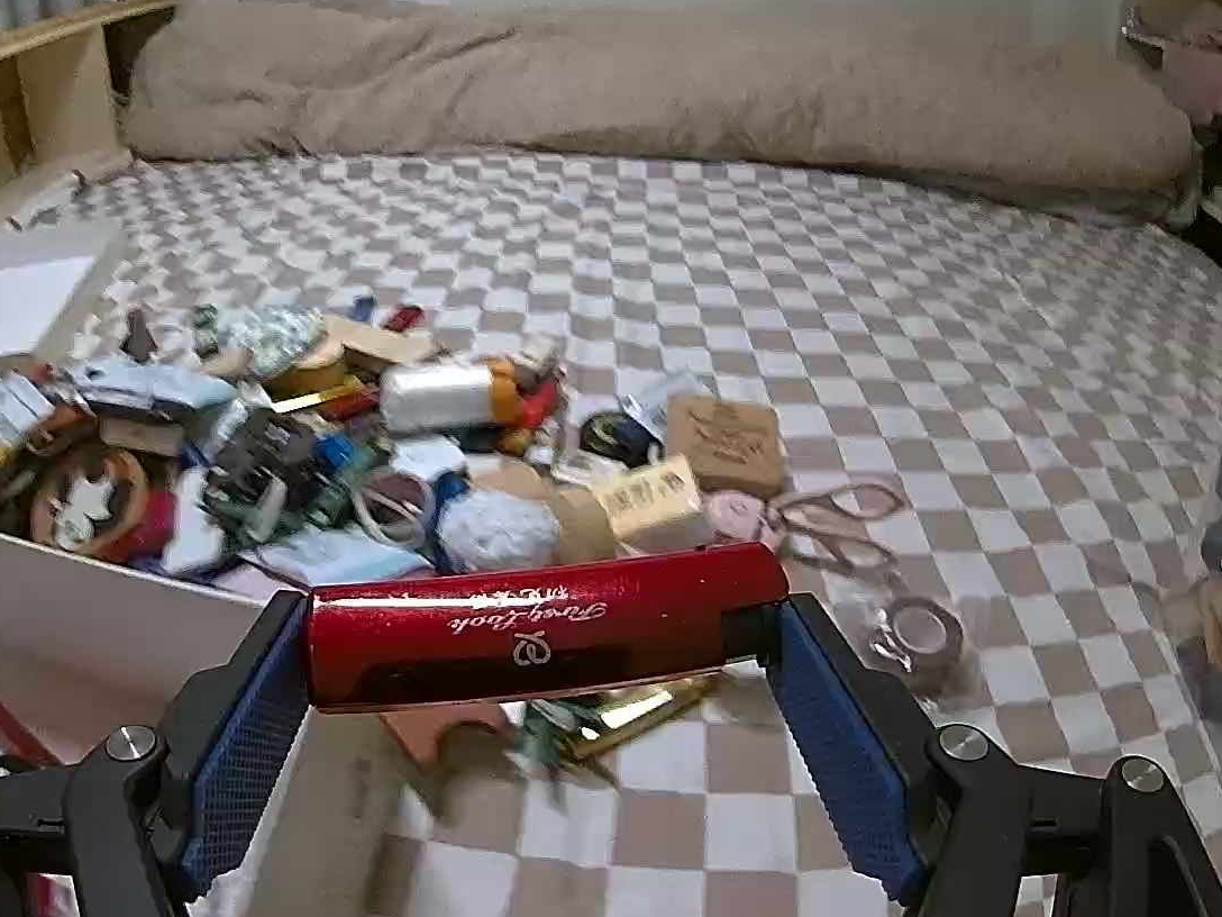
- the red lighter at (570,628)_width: 0.8 inches
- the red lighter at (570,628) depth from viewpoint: 4.2 inches
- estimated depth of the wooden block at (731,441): 17.1 inches
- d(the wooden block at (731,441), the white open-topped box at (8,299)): 32.7 inches
